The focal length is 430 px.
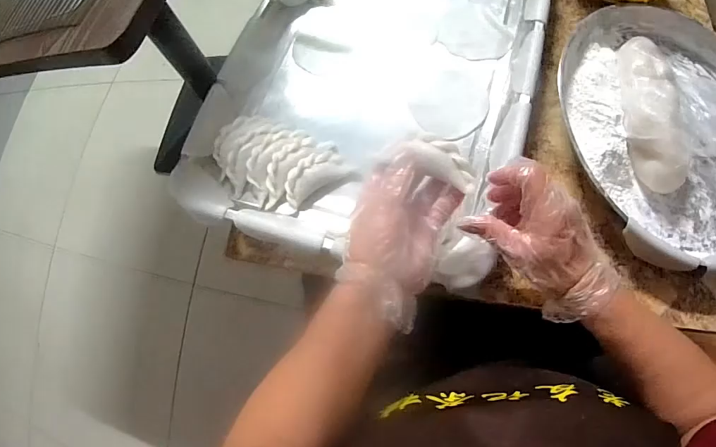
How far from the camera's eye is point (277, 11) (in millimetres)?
589

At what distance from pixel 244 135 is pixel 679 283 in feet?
1.922

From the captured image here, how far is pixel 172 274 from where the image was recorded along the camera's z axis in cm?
105.4

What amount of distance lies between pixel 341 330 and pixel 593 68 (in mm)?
457

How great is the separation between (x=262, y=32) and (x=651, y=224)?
595mm

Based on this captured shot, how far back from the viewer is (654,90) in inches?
16.66

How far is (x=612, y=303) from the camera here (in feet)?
1.037

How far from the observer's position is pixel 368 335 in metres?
0.334

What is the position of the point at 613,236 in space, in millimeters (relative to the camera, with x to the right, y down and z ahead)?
(307, 12, 458)

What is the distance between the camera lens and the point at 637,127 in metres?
0.438

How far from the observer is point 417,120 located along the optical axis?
1.759ft

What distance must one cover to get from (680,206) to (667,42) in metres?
0.280

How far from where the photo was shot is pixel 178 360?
39.20 inches

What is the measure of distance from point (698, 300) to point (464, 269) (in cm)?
32.3

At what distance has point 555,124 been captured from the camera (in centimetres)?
50.0

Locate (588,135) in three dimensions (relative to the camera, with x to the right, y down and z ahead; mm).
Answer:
(277, -111, 464)

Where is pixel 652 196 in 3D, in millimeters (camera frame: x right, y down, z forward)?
(373, -40, 458)
